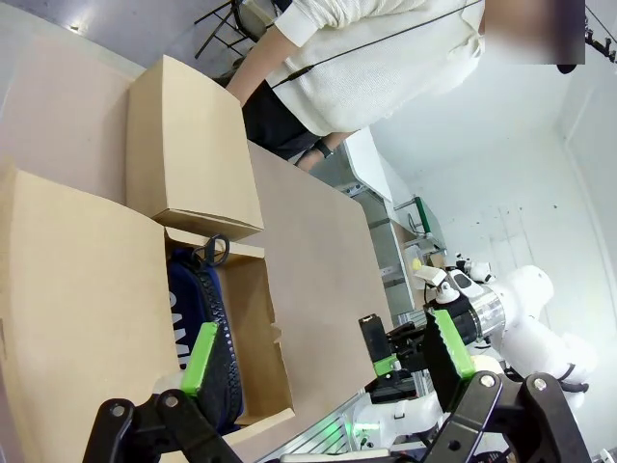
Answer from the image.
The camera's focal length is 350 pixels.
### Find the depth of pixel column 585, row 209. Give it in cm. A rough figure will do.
259 cm

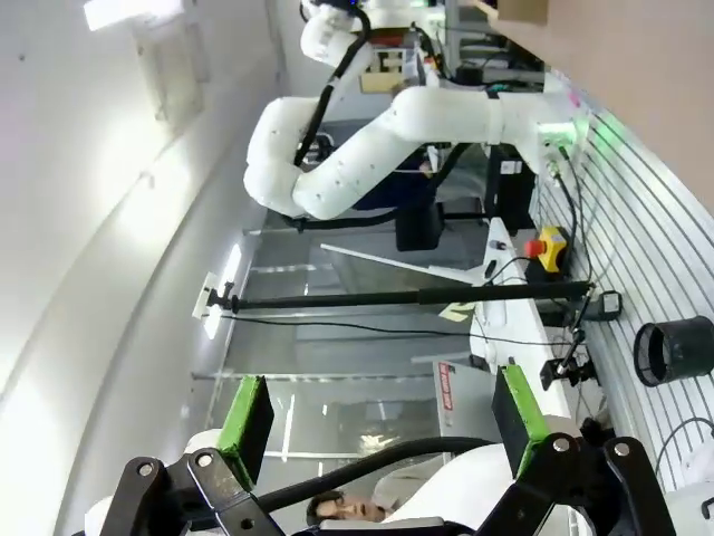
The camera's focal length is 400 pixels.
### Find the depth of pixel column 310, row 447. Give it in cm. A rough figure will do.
278 cm

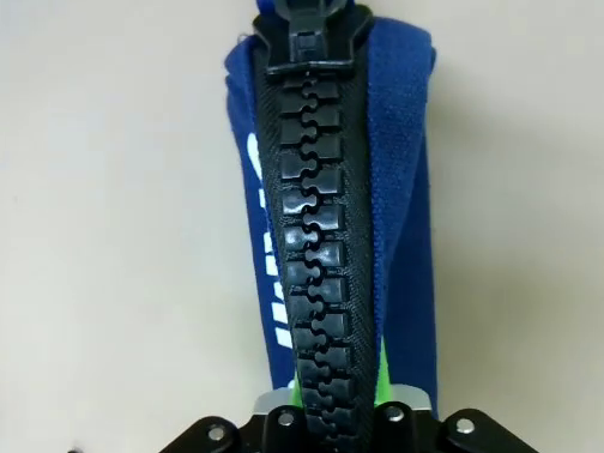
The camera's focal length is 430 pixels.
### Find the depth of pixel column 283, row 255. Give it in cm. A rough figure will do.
9 cm

